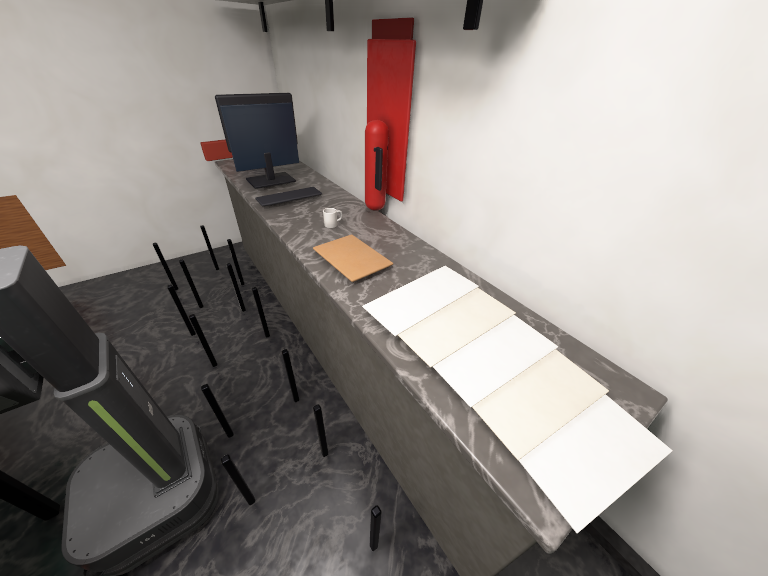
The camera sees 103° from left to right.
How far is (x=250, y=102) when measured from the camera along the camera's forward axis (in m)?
1.773

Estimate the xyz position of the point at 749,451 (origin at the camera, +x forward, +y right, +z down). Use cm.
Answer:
(83.8, 99.8, 44.7)

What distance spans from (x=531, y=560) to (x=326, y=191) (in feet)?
7.025

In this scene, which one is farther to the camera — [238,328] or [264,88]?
[264,88]

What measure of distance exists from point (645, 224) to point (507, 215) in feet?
1.445

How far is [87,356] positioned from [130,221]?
2252 millimetres

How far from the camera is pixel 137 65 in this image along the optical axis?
2084mm

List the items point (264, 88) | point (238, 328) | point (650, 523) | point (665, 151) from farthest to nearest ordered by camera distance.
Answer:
point (264, 88) > point (238, 328) > point (650, 523) > point (665, 151)

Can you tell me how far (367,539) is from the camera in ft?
4.201

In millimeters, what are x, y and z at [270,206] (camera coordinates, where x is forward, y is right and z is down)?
(1797, -665, -477)

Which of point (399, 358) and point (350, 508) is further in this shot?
point (350, 508)

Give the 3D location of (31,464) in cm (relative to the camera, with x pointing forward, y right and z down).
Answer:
(145.1, -166.7, 83.5)

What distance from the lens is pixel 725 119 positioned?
26.81 inches

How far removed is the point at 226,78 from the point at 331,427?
2670 mm

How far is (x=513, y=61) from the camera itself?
1.002 meters

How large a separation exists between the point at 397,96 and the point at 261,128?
917 mm

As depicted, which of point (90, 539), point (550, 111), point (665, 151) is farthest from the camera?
point (90, 539)

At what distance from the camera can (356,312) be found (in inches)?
43.70

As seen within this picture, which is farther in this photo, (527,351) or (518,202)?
(518,202)

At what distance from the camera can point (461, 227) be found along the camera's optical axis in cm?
142.8

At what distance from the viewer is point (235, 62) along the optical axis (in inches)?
93.43

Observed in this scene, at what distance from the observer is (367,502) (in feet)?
4.542

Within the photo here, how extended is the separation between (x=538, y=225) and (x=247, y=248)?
7.975 feet
